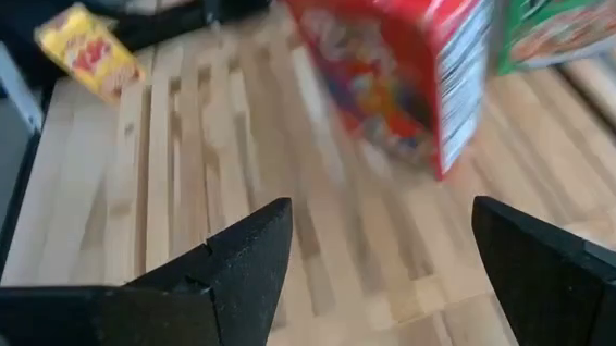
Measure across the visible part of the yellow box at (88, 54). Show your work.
True span ≈ 8.0 cm
Edge pixels: (70, 73), (110, 33)
Span in pixels = √((110 - 70)² + (73 - 33)²) = 57 px
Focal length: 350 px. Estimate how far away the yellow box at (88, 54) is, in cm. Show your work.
Depth = focal length · true span / span in pixels = 350 · 8.0 / 57 = 49.1 cm
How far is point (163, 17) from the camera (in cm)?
61.0
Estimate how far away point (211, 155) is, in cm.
25.2
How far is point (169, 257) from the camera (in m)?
0.22
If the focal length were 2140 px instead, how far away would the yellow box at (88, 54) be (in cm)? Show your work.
Depth = focal length · true span / span in pixels = 2140 · 8.0 / 57 = 300.4 cm
